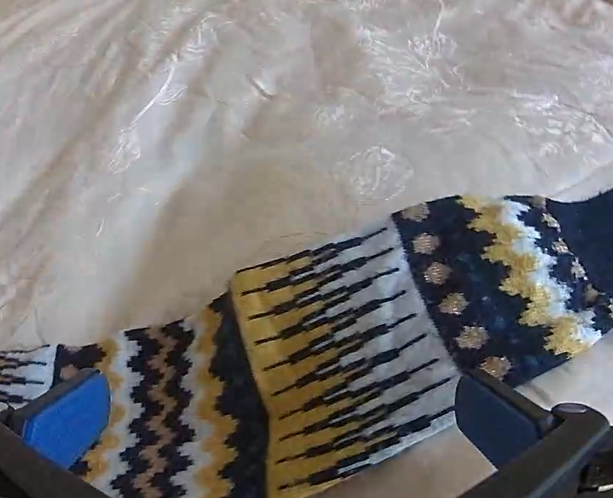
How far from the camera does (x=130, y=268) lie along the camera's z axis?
14.30 inches

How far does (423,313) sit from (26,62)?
60.6cm

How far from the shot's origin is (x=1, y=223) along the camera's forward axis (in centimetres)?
40.4

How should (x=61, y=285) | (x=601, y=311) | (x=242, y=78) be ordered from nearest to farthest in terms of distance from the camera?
(x=601, y=311), (x=61, y=285), (x=242, y=78)

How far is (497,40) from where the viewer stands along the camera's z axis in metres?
0.488

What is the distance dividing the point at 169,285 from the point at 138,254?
4.1 centimetres

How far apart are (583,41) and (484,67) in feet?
0.386

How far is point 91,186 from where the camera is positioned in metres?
0.419

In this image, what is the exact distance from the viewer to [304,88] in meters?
0.479

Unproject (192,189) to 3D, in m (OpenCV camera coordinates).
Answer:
(-0.089, -0.046, 0.407)

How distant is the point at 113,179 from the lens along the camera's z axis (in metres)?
0.422

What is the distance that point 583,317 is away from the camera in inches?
7.89

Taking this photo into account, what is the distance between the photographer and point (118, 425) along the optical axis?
0.280 m

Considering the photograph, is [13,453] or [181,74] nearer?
[13,453]

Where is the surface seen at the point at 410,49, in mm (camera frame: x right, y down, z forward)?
(106, -200, 506)

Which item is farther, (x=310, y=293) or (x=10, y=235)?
(x=10, y=235)

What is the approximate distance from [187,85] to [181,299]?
0.253 m

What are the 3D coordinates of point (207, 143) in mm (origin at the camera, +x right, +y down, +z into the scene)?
(-83, -90, 443)

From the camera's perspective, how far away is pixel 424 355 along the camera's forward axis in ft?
0.687

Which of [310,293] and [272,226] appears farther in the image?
[272,226]

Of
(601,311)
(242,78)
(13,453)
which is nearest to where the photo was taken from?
(13,453)

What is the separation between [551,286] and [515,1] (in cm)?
48.4

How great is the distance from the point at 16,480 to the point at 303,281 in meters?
0.196
